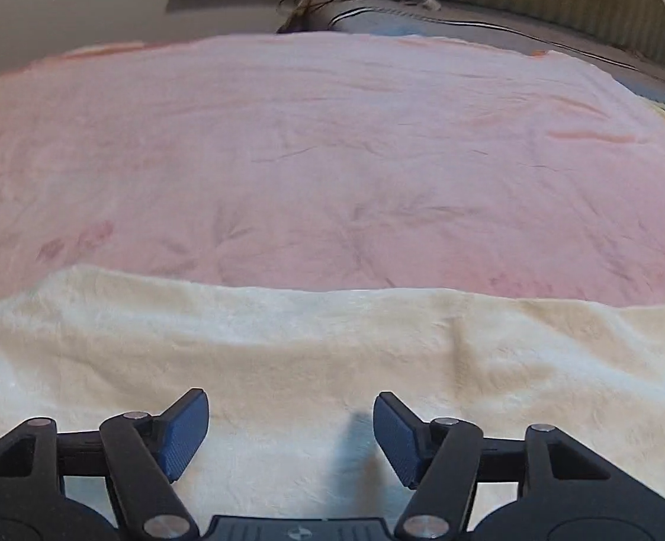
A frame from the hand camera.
- pink blanket pixel: x=292, y=151
- pixel x=337, y=404 observed depth: 16 centimeters
